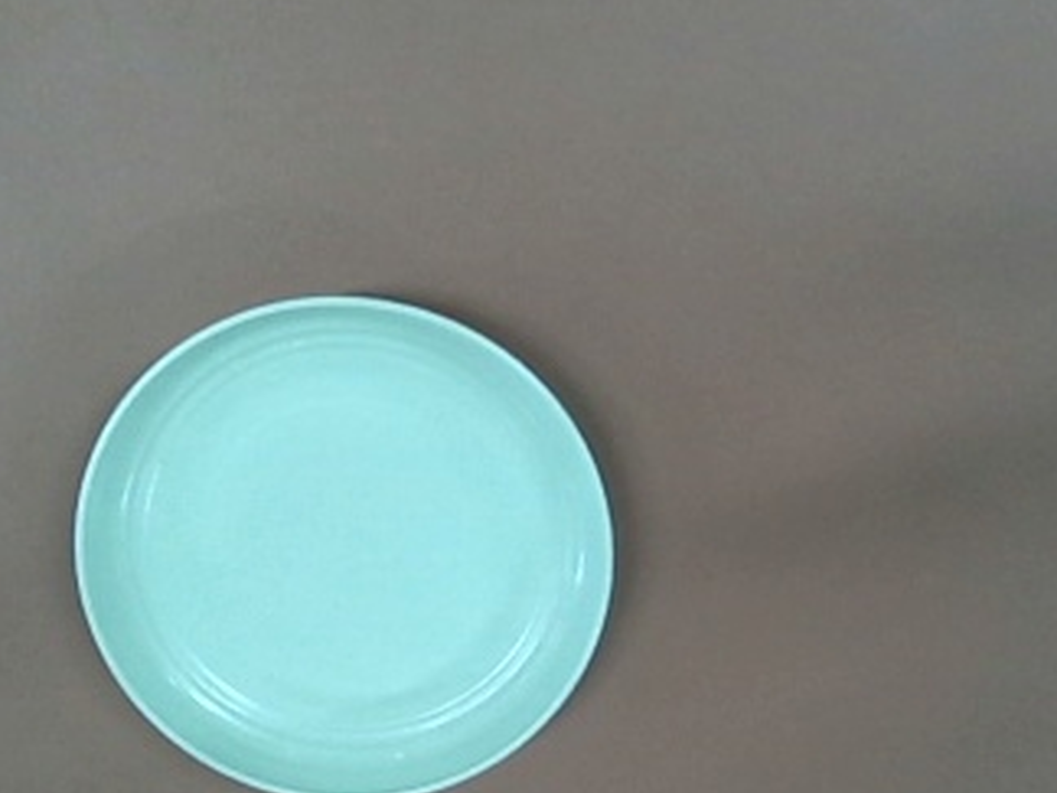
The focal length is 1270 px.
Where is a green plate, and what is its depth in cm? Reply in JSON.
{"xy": [344, 549], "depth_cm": 48.7}
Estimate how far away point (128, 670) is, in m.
0.480
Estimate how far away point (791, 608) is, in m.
0.504
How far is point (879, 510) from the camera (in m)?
0.492
